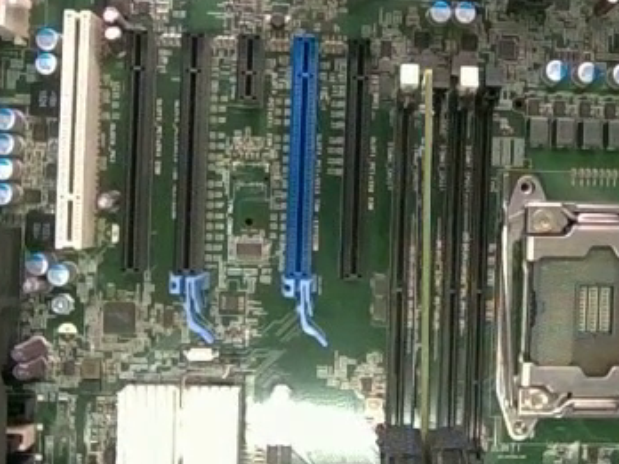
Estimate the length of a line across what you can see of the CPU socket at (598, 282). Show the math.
Real size ≈ 8.4 cm
Edges: (598, 203), (598, 416)
Apparent size = 416 − 203 = 213 px
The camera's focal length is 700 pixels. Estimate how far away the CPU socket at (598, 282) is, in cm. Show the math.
Depth = focal length × real size / apparent size = 700 × 8.4 / 213 = 27.6 cm
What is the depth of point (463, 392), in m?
0.273
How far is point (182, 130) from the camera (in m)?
0.263
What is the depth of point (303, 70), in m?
0.261
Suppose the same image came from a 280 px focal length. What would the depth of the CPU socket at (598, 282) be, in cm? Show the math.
Depth = focal length × real size / apparent size = 280 × 8.4 / 213 = 11.0 cm
